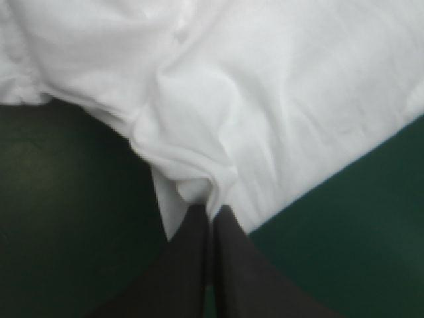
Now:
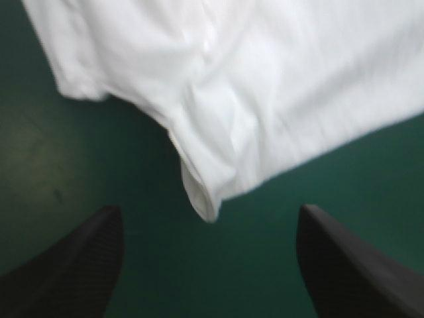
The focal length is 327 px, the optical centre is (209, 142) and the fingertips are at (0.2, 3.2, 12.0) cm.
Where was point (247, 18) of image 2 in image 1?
out of view
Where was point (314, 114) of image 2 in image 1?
[351, 103]
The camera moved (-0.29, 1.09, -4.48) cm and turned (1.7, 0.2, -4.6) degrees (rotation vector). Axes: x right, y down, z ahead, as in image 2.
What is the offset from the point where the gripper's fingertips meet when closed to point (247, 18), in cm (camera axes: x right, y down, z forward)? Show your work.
Match in image 1: out of view, so can't triangulate
Estimated depth: about 17.0 cm
Right of the camera = (x - centre x) * depth / focal length = (247 - 209) * 17.0 / 327 = 2.0 cm
Down from the camera = (y - centre y) * depth / focal length = (18 - 142) * 17.0 / 327 = -6.4 cm
Offset = (right, down, depth) - fingertips = (2.0, -6.4, 17.0) - (0.2, 3.2, 12.0) = (1.8, -9.6, 5.0) cm
Between the fingers? no
